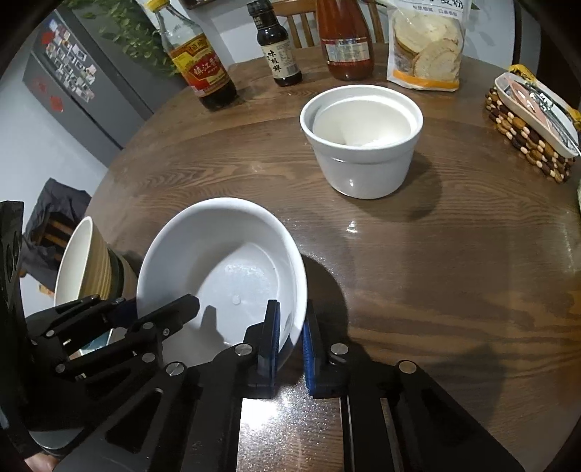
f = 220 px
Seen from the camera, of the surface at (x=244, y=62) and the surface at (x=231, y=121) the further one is the surface at (x=244, y=62).
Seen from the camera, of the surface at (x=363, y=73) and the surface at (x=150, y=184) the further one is the surface at (x=150, y=184).
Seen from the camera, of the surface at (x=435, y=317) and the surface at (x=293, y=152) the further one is the surface at (x=293, y=152).
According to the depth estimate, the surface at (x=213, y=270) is 6.7 inches from the camera.
